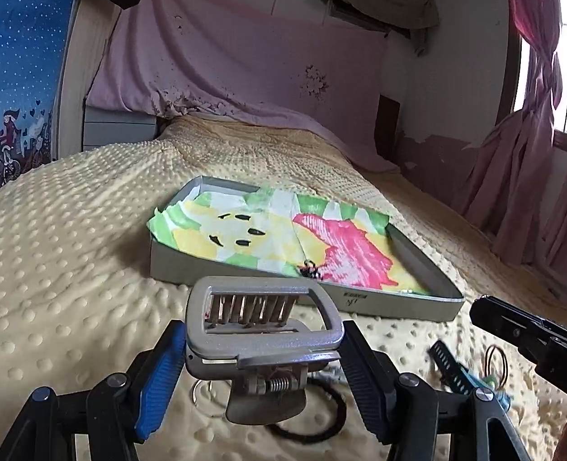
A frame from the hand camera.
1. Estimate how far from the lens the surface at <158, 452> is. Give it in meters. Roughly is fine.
It's roughly 0.10 m from the lens.
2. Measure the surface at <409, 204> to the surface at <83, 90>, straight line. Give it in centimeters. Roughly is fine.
Roughly 165 cm in a straight line.
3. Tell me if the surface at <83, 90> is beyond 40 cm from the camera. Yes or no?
Yes.
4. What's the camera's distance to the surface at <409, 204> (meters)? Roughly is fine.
That's 1.12 m.
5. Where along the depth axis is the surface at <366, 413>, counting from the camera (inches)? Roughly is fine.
The depth is 3 in.
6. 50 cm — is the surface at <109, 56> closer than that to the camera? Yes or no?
No.
